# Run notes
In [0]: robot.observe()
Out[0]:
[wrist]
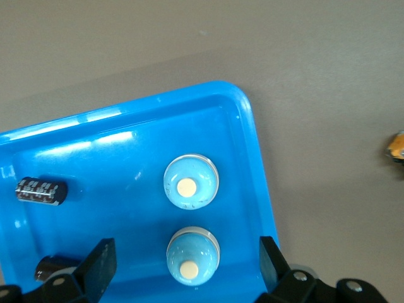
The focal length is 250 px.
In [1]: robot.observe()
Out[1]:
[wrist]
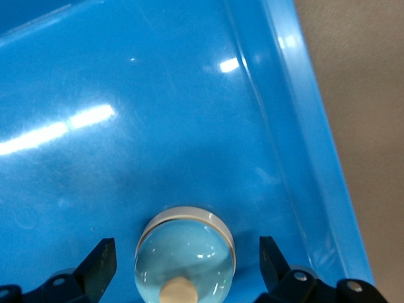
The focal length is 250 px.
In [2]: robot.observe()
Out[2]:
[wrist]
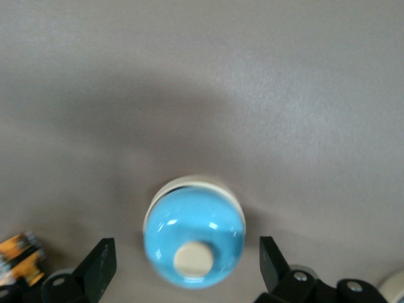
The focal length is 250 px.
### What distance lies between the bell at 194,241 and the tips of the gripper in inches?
Around 1.9 inches, I'd say.

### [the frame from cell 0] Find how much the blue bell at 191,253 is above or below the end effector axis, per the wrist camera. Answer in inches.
It's 2.4 inches down.

